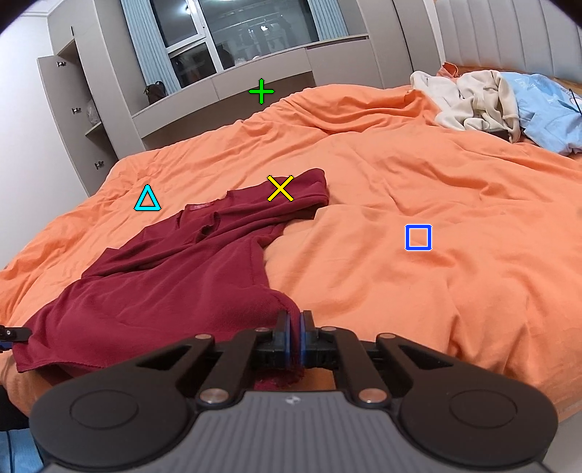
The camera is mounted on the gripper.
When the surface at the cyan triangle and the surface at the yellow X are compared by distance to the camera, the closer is the surface at the yellow X.
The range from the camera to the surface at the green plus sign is 1.785 metres.
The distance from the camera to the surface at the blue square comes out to 0.240 metres.
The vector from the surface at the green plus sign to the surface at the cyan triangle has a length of 1.347 metres.
